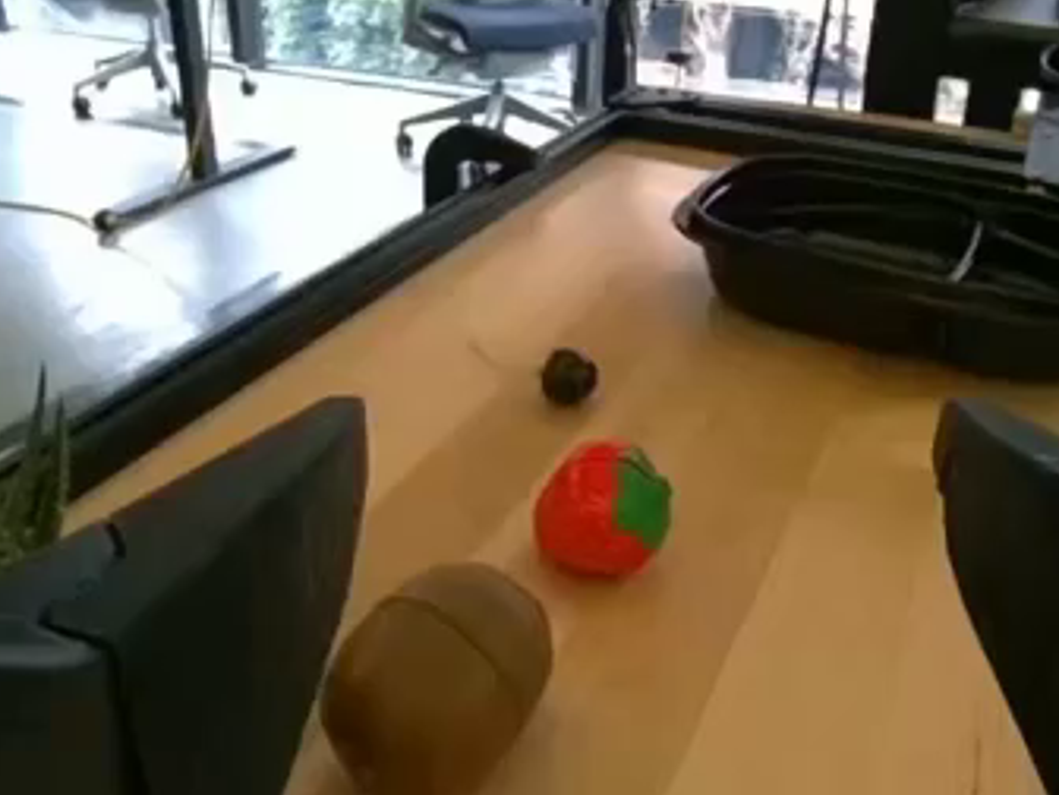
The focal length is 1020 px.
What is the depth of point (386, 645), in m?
0.26
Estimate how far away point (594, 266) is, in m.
0.58
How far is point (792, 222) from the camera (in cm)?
60.7
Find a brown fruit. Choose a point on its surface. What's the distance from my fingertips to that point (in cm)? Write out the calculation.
Where the fingertips would meet: at (658, 446), depth ≈ 11.0 cm
Brown fruit: at (445, 657), depth ≈ 25.6 cm
Ahead = object depth - fingertip depth = 25.6 - 11.0 = 14.6 cm
Right of the fingertips ≈ -4.0 cm
Down from the fingertips ≈ 7.9 cm
Distance = √(ahead² + right² + down²) = √(14.6² + (-4.0)² + 7.9²) = 17.1 cm
